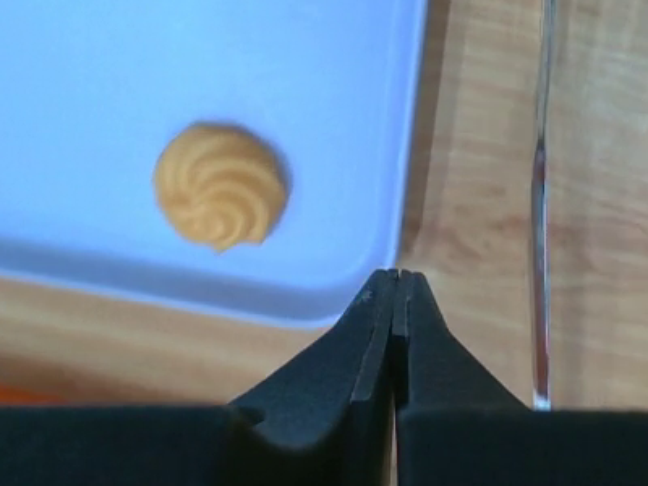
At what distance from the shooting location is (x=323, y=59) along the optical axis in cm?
20.2

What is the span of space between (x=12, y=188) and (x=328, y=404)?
20.7 centimetres

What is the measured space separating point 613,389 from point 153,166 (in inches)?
6.77

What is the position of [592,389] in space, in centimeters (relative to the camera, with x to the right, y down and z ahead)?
(9.3, 5.1, 23.5)

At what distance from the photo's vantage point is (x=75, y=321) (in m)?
0.279

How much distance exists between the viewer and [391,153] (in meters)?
0.211

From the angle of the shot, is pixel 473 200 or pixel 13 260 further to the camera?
pixel 13 260

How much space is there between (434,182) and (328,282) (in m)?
0.053

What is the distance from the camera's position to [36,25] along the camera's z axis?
0.220 metres

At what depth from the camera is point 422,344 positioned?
0.325 ft

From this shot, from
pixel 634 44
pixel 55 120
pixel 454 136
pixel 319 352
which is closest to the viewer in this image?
pixel 319 352

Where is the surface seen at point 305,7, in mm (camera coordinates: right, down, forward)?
(-5, -67, 196)

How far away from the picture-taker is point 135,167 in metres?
0.237

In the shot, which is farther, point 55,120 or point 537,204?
point 55,120

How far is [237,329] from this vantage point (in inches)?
10.27

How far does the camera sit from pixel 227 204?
22.2 centimetres

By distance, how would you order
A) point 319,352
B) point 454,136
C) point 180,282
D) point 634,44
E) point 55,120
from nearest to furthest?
point 319,352 → point 634,44 → point 454,136 → point 55,120 → point 180,282

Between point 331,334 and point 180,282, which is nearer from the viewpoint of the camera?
point 331,334

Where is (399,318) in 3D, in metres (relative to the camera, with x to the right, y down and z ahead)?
(0.012, 0.012, 0.112)

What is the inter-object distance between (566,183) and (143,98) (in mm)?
133

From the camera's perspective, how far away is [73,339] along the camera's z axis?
283 millimetres

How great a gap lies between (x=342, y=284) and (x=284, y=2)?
0.094 m

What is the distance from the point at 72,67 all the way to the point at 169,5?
0.131 ft
